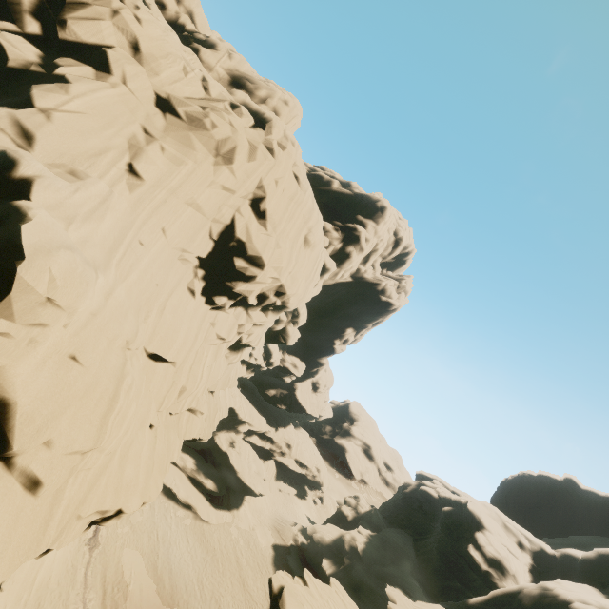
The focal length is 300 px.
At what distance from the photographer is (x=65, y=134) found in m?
8.80

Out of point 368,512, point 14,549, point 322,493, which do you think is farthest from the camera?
point 322,493

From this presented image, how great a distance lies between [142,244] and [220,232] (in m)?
5.00

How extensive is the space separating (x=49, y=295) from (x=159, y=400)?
30.2ft

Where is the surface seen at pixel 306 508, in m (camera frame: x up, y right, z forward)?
(-37.35, 0.44, 55.72)

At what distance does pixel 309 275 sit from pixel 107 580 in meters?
27.9

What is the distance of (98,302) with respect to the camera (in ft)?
24.1

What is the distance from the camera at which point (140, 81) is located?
13.6 metres

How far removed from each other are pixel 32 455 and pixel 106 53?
1532cm

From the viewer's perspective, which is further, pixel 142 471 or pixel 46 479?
pixel 142 471

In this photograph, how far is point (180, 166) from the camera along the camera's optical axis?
476 inches

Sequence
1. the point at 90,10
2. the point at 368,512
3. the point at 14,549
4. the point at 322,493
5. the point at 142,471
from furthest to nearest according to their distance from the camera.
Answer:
the point at 322,493
the point at 368,512
the point at 90,10
the point at 142,471
the point at 14,549

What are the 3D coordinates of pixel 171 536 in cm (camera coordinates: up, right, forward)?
(-2229, -1277, 2930)

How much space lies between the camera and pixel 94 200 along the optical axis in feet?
28.2

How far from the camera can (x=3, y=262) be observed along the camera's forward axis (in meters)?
4.64

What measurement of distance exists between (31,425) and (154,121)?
41.4 feet

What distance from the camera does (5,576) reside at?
5.12m

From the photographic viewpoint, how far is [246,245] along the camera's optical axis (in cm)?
1683

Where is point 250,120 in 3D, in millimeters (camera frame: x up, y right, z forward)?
(11697, -3415, 19344)

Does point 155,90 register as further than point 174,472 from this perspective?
No

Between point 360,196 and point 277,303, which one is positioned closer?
point 277,303

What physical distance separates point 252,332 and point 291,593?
43.1ft

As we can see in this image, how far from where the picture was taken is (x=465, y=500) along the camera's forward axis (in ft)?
122
